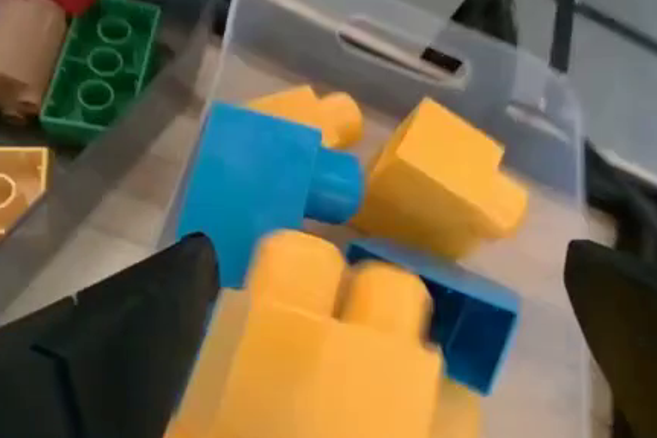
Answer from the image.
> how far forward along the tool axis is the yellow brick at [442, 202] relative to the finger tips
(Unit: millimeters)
76 mm.
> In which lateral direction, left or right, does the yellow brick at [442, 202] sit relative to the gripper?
Right.
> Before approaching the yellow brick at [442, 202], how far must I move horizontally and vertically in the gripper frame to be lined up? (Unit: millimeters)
Right 26 mm and down 21 mm.
